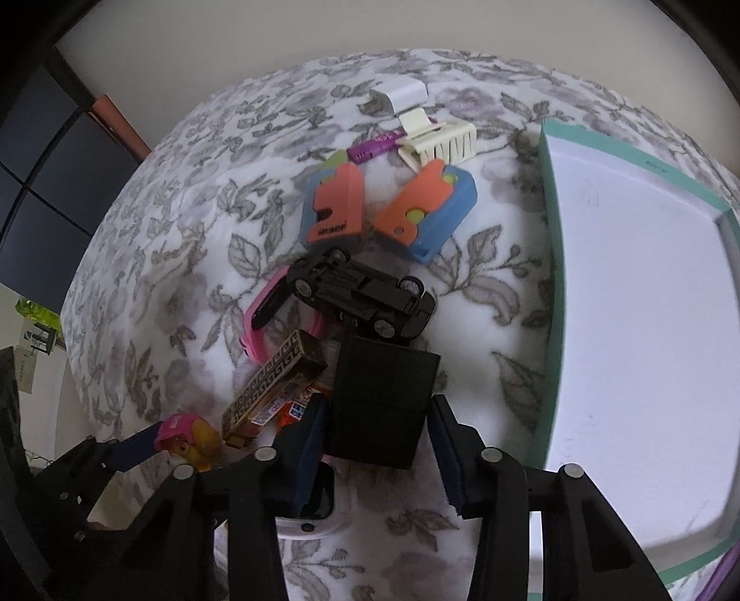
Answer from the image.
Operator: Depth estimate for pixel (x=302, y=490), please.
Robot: about 0.072m
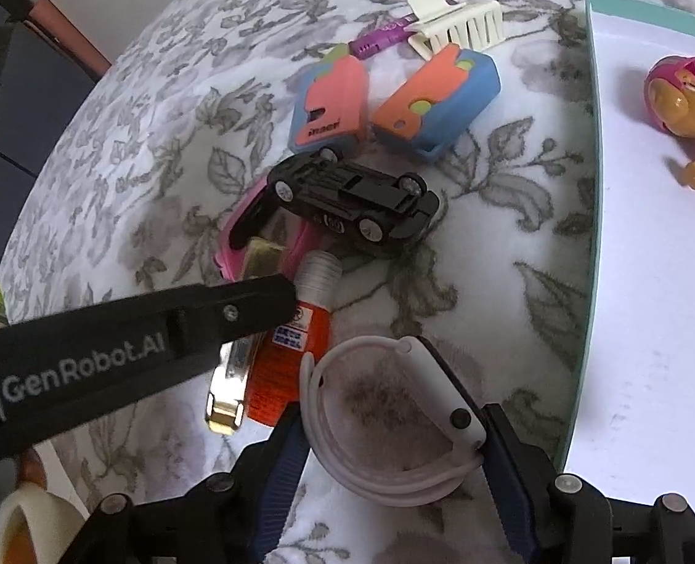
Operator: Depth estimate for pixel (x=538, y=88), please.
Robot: about 0.160m
